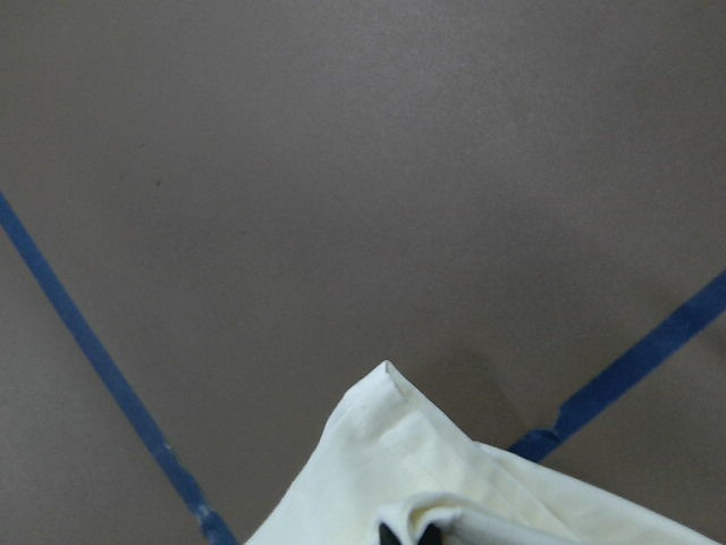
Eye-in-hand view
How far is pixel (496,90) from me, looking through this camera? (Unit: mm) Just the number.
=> 203
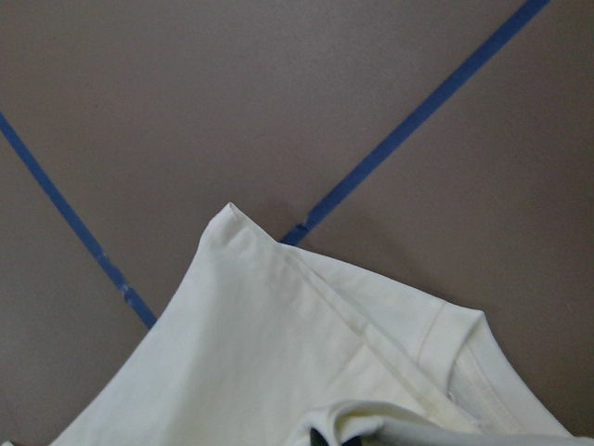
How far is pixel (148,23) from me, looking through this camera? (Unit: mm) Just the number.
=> 334
